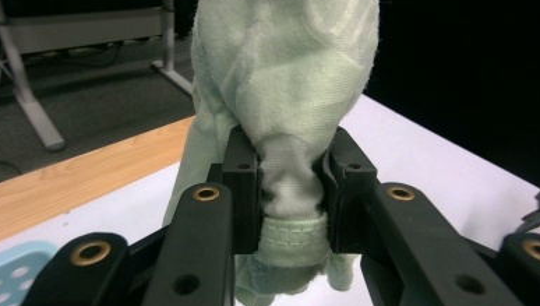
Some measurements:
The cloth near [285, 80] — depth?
3.2 in.
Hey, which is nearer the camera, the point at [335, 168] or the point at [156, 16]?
The point at [335, 168].
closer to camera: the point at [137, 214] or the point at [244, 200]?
The point at [244, 200].
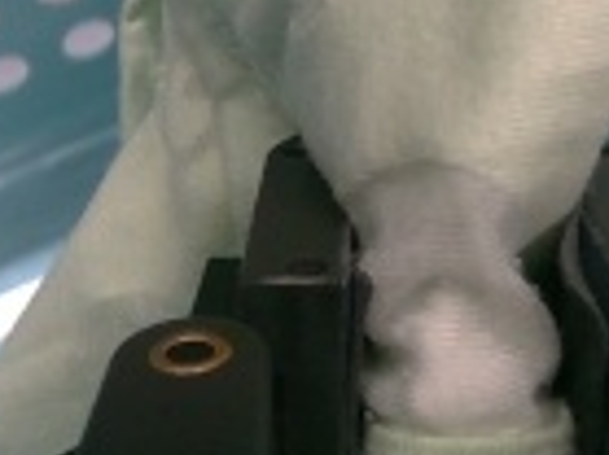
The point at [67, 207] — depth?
7.0 in.
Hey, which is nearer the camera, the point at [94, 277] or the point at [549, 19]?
The point at [549, 19].
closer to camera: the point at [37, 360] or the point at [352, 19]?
The point at [352, 19].
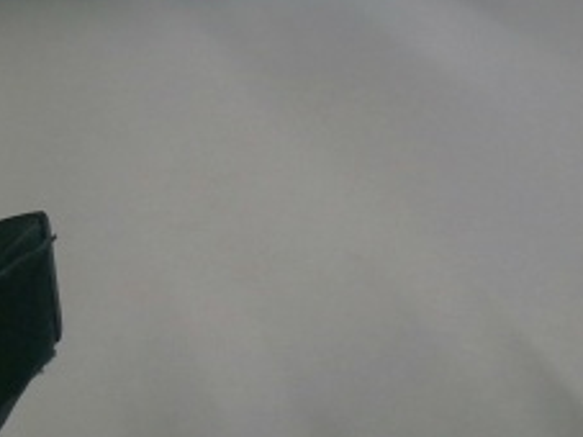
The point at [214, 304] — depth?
6.8 in.
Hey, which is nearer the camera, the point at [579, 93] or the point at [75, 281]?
The point at [75, 281].
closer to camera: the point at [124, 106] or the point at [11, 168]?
The point at [11, 168].
